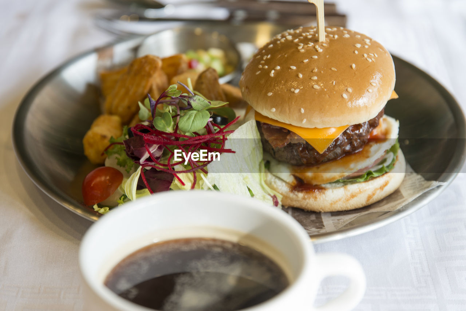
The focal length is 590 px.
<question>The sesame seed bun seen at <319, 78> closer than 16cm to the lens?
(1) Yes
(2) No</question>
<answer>2</answer>
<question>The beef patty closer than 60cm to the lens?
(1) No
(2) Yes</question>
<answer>2</answer>
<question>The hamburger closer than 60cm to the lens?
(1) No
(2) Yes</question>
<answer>2</answer>
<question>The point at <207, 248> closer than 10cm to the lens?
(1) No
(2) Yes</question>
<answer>1</answer>
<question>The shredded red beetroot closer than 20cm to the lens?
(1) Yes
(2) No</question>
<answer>2</answer>
